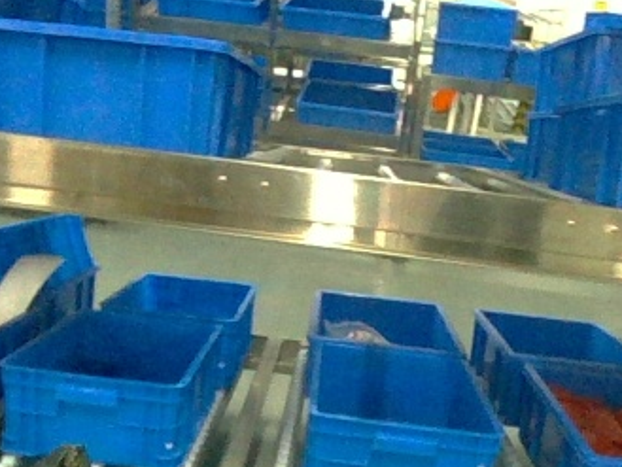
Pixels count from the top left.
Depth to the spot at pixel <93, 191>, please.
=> That's 100.8 cm.
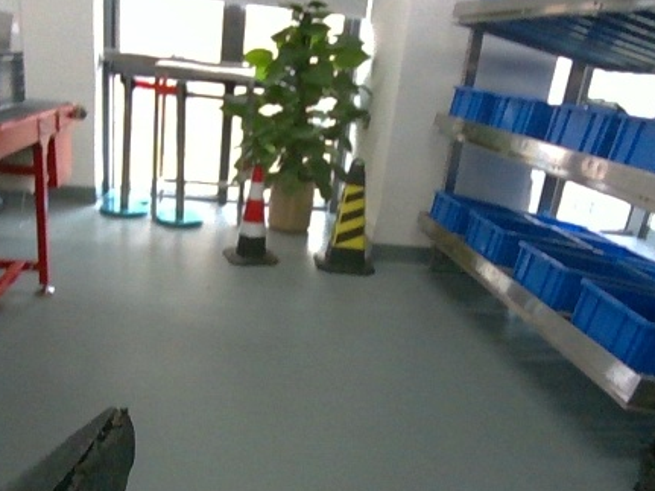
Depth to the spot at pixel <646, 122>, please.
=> That's 193.8 cm.
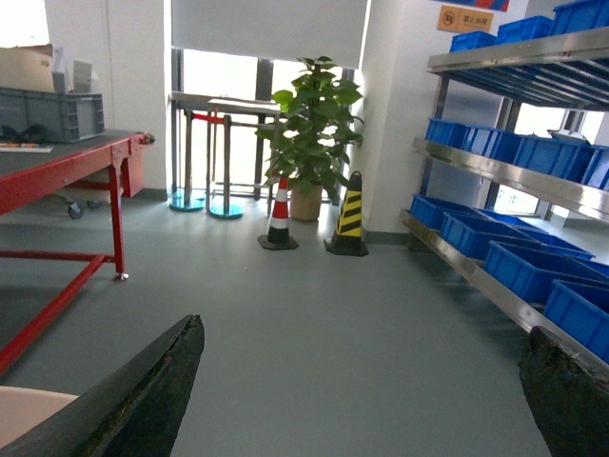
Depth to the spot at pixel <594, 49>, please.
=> That's 145.9 cm.
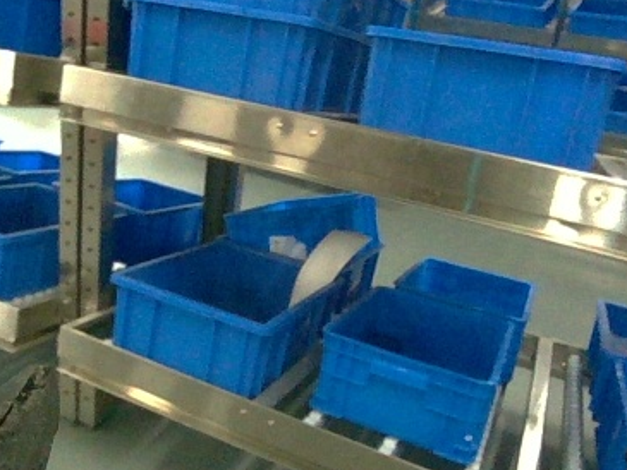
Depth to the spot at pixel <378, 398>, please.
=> That's 125.5 cm.
